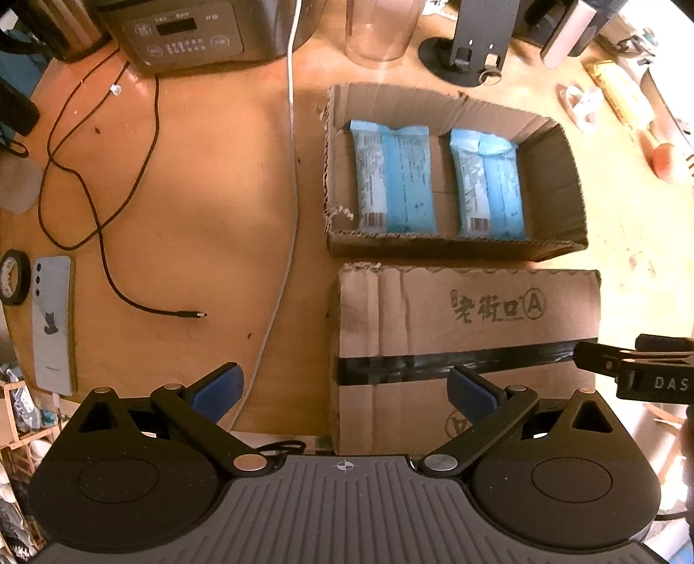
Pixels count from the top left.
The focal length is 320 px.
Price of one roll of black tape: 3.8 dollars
Depth of the point at (116, 161) from the viewer in cm? 27.2
What depth does the camera see the open box at (559, 191) at in cm? 25.1
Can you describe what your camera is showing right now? I'm looking down past my black gripper at a wooden table with cardboard packaging, blue-and-white packets, loose cables, a phone and part of an appliance on it.
How far off is the point at (215, 238) from whoever took this picture in cm? 27.6
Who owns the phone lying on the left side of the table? I can't tell from the image who owns the phone.
Based on this photo, what's the distance between the point at (432, 359) and the point at (250, 211) in cm? 20.0
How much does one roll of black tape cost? One roll of black tape costs 3.8 dollars.
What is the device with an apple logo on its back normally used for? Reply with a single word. Communication
